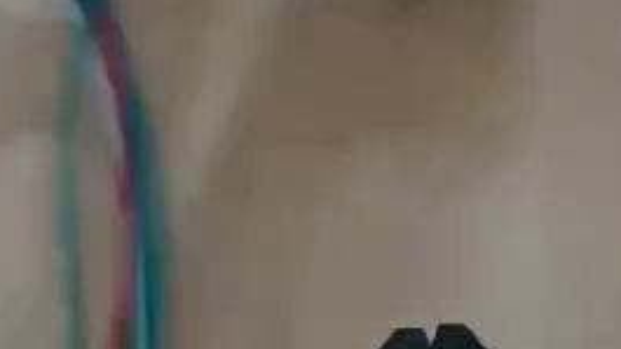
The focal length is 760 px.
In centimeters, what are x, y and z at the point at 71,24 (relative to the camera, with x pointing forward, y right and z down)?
(22.3, -6.7, -4.2)

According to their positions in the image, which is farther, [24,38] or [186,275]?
[24,38]

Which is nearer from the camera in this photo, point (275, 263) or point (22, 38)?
point (275, 263)

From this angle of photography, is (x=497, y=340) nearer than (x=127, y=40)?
Yes

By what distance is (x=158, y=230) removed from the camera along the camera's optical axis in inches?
7.59

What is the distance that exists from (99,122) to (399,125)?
80mm

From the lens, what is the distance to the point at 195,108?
20.8 centimetres

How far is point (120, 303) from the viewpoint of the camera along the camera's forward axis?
184mm

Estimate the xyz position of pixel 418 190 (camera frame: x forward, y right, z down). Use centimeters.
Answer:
(19.5, 2.8, 0.4)

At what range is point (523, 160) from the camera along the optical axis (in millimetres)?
198

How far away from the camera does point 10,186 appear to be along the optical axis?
0.655 ft

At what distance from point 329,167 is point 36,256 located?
0.08m

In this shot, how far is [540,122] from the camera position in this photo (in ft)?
0.67

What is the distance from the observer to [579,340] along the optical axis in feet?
0.58

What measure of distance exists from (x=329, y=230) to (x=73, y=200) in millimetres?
65

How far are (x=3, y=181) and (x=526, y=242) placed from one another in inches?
5.28

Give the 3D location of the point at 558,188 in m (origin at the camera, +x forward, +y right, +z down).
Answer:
(0.194, 0.064, 0.004)

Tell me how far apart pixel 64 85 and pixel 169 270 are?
6.3 centimetres

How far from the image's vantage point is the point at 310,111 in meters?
0.21

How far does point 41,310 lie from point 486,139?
4.72 inches

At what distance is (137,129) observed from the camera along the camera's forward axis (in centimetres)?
20.6
